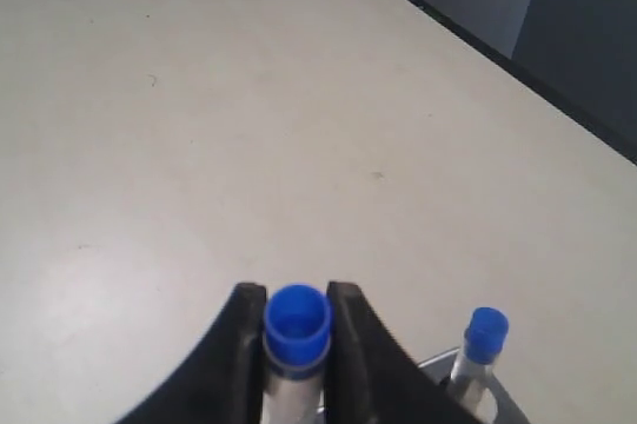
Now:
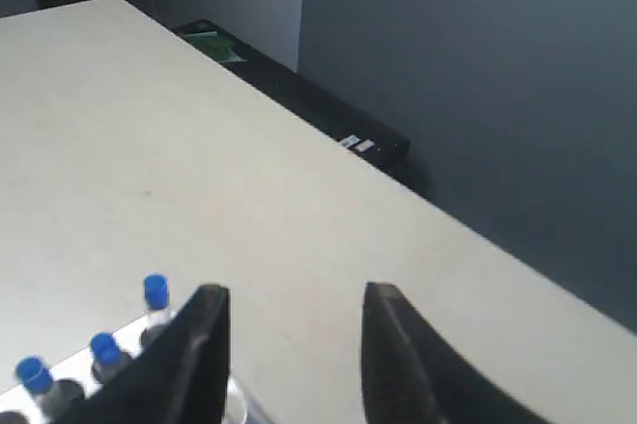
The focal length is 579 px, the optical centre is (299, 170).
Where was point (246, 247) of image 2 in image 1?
[506, 268]
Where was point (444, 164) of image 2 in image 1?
out of view
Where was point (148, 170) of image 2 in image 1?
[379, 148]
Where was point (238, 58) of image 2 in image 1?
hidden
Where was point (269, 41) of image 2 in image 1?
[482, 24]
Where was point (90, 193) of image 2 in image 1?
[314, 165]
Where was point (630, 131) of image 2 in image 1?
out of view
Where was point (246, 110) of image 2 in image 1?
[493, 93]
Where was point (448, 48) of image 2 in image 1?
out of view
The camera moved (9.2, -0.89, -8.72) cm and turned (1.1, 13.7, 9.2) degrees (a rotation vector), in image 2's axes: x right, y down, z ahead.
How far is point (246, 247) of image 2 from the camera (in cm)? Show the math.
In image 1: (506, 268)
Lens distortion: small
Corrected for the turn = (506, 268) rotated by (-1.1, -13.7, -9.2) degrees = (373, 252)
Parallax in x = 373 - 246 = 127 px
Pixels from centre = 373 - 299 = 74 px
Depth = (focal length · move right - pixels from centre · move ahead) / parallax = (579 · 9.2 - 74 · (-8.72)) / 127 = (5326.8 - (-645.28)) / 127 = 5972.08 / 127 = 47.0 cm
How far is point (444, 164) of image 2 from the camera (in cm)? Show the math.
In image 1: out of view, so can't triangulate
Estimated depth ≈ 90.7 cm
